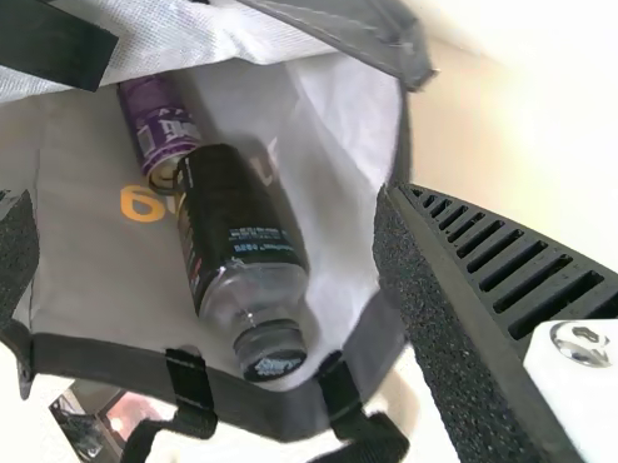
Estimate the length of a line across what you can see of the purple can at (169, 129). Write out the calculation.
True span ≈ 5.3 cm
Opposite edges: (133, 142), (192, 122)
Span in pixels = √((192 − 133)² + (142 − 122)²) = 62 px
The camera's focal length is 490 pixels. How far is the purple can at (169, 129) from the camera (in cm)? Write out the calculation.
Depth = focal length × true span ÷ span in pixels = 490 × 5.3 ÷ 62 = 41.9 cm
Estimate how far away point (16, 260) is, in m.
0.105
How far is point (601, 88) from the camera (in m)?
0.352
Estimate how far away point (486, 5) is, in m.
0.373
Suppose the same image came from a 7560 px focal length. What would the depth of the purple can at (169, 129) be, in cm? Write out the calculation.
Depth = focal length × true span ÷ span in pixels = 7560 × 5.3 ÷ 62 = 646.3 cm
